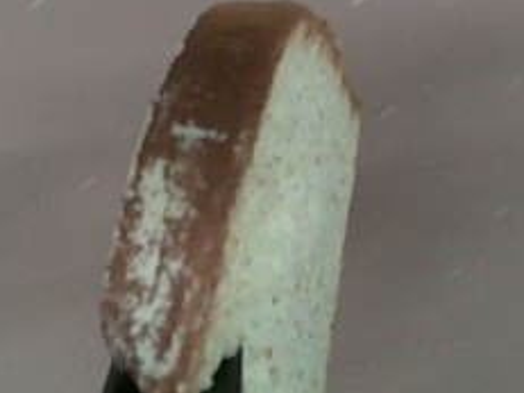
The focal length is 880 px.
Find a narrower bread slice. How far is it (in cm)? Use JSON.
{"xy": [223, 269], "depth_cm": 12.8}
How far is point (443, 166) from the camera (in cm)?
43.5
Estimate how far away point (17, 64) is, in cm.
38.3
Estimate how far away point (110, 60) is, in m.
0.39
